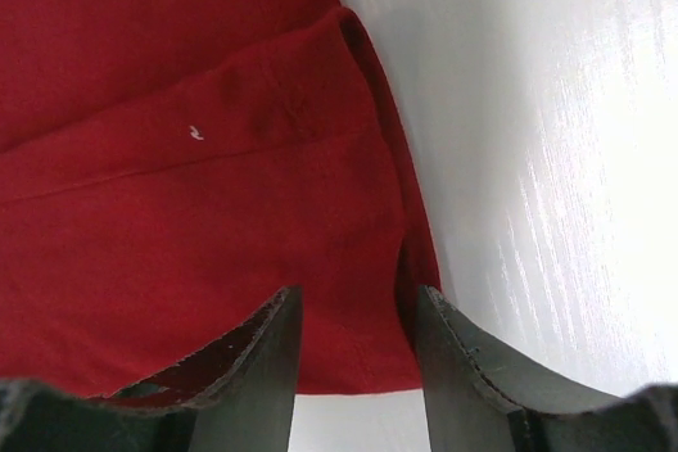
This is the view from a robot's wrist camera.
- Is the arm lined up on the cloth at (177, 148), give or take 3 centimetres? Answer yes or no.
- no
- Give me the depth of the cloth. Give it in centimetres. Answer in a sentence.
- That's 17.0 centimetres.
